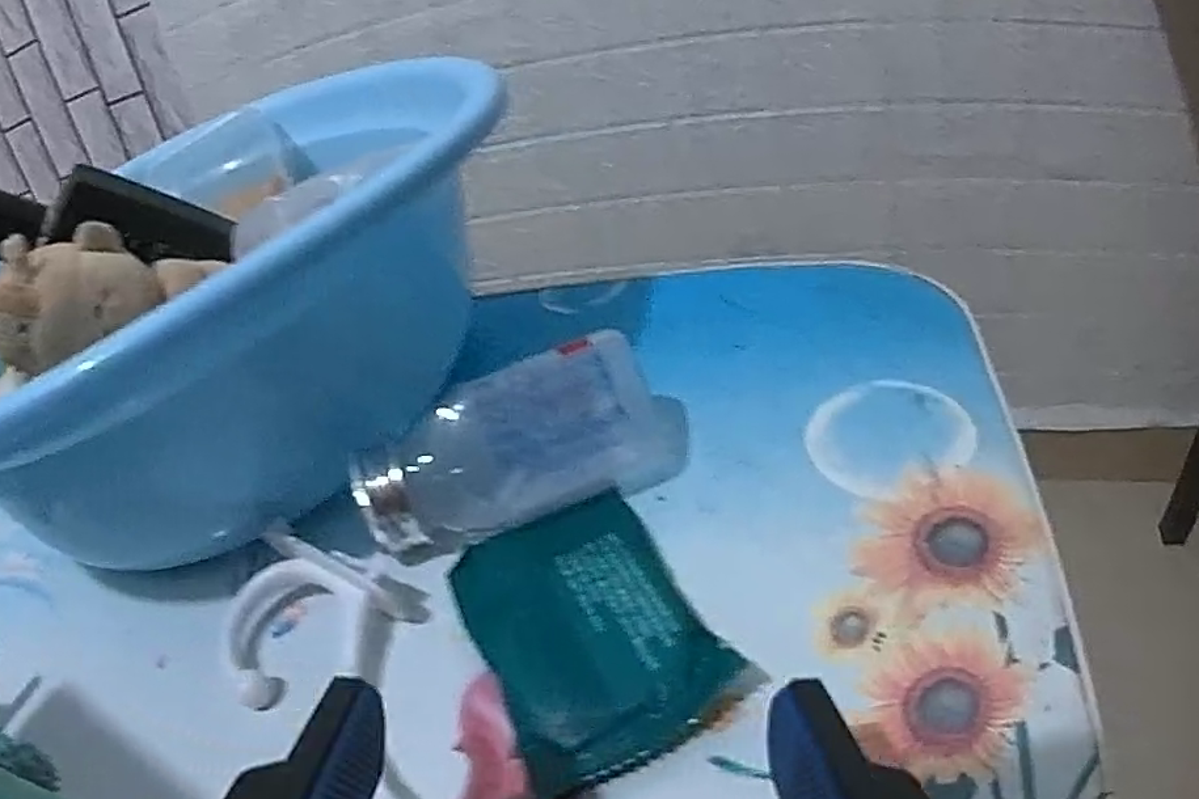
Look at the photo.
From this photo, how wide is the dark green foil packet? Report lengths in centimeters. Approx. 4.6cm
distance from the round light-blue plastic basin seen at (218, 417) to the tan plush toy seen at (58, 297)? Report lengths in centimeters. Approx. 7.3cm
